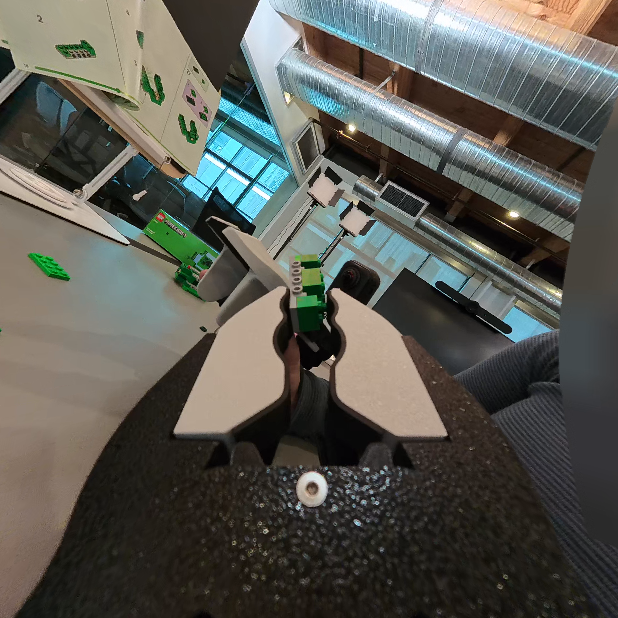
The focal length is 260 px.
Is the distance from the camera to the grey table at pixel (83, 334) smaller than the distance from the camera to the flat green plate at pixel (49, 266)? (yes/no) Yes.
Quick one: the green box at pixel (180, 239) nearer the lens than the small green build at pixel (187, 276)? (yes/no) No.
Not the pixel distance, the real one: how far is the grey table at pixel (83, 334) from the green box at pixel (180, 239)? About 547 mm.
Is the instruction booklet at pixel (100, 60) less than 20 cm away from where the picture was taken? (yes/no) No.
